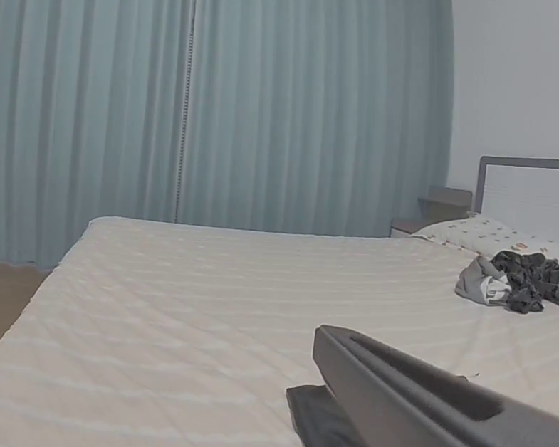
[request] Depth of the point at [291, 426] from the viewer, in m? Round it. Answer in a sentence.
[reply] The point at [291, 426] sits 0.5 m from the camera.
[request] Distance from the point at [350, 119] to the point at [239, 108], in m? Round it. Answer in a sentence.
[reply] Taking depth into account, the point at [239, 108] and the point at [350, 119] are 0.6 m apart.
[request] Which of the point at [42, 252] and the point at [193, 316] is the camera farther from? Answer in a sentence.
[reply] Comparing the point at [193, 316] and the point at [42, 252], the more distant object is the point at [42, 252].
[request] How far into the scene is the point at [134, 57], counting from the camera, in m? Round it. Answer in a sentence.
[reply] Along the camera's viewing axis, the point at [134, 57] is 1.7 m out.
[request] How far away from the viewer does the point at [350, 119] sit, in m? Round it. Answer in a sentence.
[reply] From the lens, the point at [350, 119] is about 2.1 m away.
[request] Is it the point at [307, 445] or the point at [239, 108] that's closer to the camera? Answer in a sentence.
[reply] In the comparison between the point at [307, 445] and the point at [239, 108], the closer to the camera is the point at [307, 445].
[request] Kindly provide the distance between the point at [193, 316] and the point at [291, 426]. Answer in m. Round it. Answer in a sentence.
[reply] Going straight from the point at [193, 316] to the point at [291, 426] covers 0.3 m.
